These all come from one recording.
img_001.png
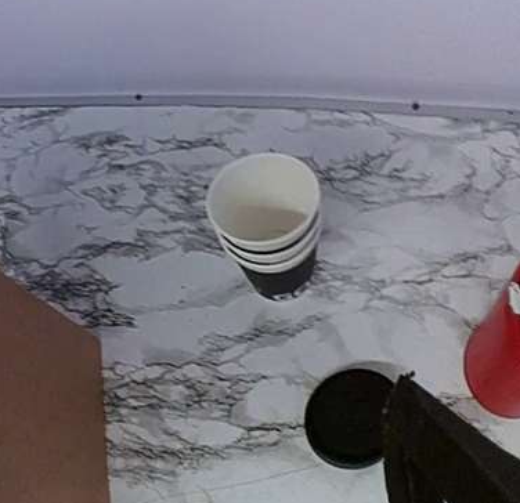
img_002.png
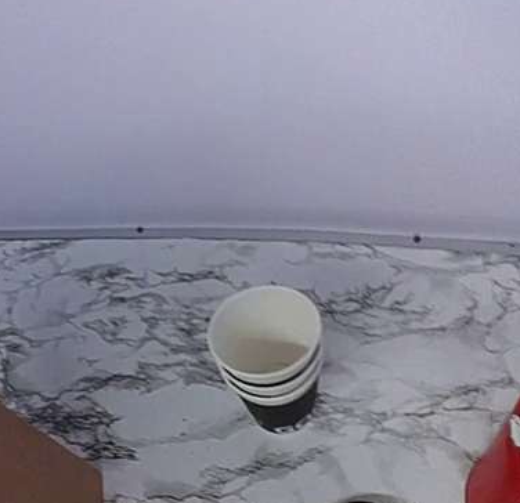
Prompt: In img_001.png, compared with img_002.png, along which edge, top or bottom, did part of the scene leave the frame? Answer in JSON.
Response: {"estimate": "top"}

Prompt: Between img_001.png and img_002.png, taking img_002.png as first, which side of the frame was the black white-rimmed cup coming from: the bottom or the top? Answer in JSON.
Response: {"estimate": "the bottom"}

